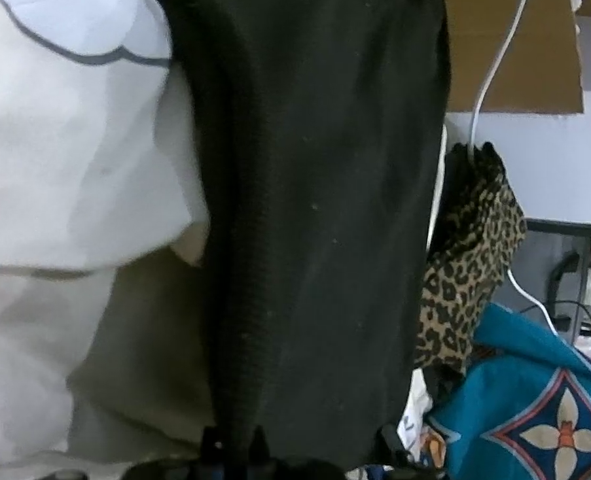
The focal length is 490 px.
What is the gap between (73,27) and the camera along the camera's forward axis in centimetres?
12.6

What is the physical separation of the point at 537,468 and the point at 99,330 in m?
0.589

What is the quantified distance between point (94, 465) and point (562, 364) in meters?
0.645

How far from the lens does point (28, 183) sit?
11.6 centimetres

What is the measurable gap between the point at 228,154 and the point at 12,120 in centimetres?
6.9

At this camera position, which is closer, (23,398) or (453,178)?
(23,398)

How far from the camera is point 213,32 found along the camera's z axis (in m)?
0.153

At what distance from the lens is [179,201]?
0.154 metres

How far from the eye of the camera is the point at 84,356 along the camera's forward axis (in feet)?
0.447

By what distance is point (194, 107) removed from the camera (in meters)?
0.159

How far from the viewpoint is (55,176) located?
0.123 m

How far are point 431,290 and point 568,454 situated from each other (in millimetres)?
296

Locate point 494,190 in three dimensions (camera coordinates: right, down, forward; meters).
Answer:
(0.245, -0.067, 0.568)

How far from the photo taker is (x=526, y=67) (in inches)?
22.28

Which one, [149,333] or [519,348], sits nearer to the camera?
[149,333]

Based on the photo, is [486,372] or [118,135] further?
[486,372]

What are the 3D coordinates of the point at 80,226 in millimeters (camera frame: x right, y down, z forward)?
(-60, -5, 129)
